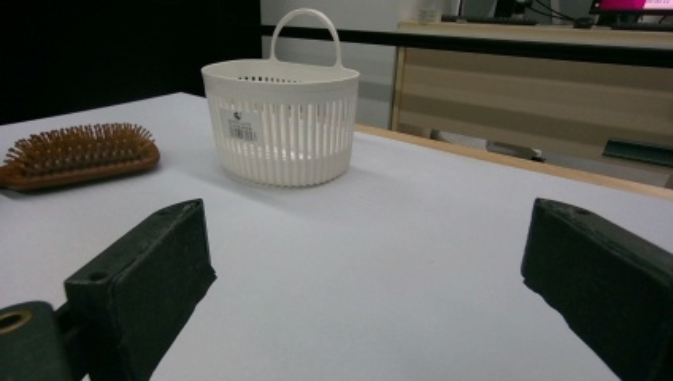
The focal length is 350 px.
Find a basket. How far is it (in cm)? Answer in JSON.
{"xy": [278, 126], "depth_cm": 30.2}
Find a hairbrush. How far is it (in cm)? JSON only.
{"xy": [78, 156], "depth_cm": 32.6}
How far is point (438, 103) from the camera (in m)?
1.444
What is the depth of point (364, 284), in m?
0.219
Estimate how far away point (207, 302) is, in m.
0.202
